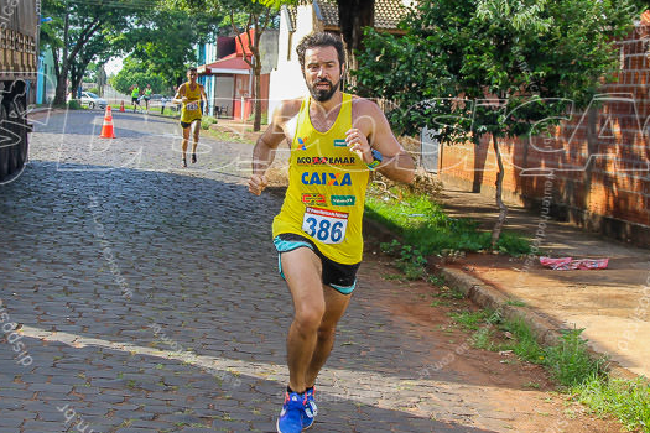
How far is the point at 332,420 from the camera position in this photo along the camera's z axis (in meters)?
5.35

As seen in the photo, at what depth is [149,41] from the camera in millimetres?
69904

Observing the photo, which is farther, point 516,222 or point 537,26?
point 516,222

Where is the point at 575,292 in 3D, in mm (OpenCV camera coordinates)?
(2174, 659, 8901)

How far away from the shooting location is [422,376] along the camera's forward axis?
21.0ft

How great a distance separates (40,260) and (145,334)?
2.96 meters

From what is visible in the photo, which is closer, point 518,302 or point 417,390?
point 417,390

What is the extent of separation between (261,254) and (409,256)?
1.56 m

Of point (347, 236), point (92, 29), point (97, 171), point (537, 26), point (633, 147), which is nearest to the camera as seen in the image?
point (347, 236)

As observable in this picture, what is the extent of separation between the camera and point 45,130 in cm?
3184

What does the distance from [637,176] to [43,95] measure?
5651cm

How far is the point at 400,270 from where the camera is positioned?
420 inches

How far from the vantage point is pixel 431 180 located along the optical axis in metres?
16.8

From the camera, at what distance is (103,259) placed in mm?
9637

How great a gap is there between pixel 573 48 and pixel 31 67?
1238 centimetres

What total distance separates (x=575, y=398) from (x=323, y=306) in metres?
2.11

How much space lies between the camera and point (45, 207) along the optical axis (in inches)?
523

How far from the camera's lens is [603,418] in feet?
18.9

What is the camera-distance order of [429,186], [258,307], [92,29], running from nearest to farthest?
[258,307]
[429,186]
[92,29]

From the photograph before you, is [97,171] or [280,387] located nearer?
[280,387]

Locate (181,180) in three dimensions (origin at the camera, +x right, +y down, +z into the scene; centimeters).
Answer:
(-252, -64, 1785)

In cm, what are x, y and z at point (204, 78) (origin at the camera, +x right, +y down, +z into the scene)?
(-934, -1074, 7868)

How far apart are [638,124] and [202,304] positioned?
6.21 meters
